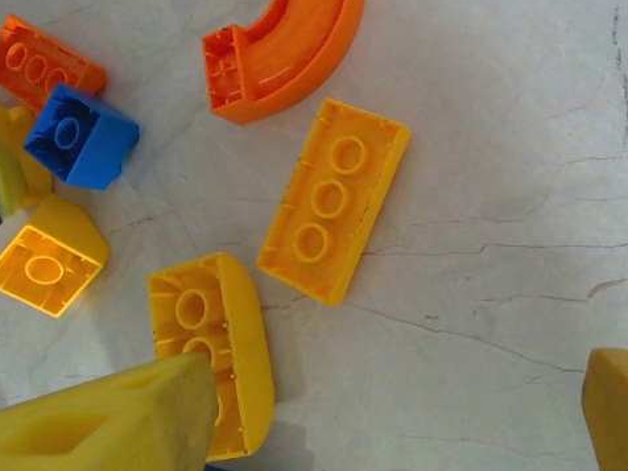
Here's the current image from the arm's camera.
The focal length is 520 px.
Packing a shelf left to right in the order shown in the photo, does the blue brick at (81, 137) go in after or before the yellow block at (203, 301)?
(A) after (B) before
Answer: (B) before
Sweeping the yellow block at (203, 301) farther from the blue brick at (81, 137): fingers go on which side of the yellow block at (203, 301), right or left, in the camera view?
(A) right (B) left
Answer: (B) left
Sweeping upward from the bottom border of the picture, would the blue brick at (81, 137) be reached before the yellow block at (203, 301)?
(A) yes (B) no
Answer: (B) no
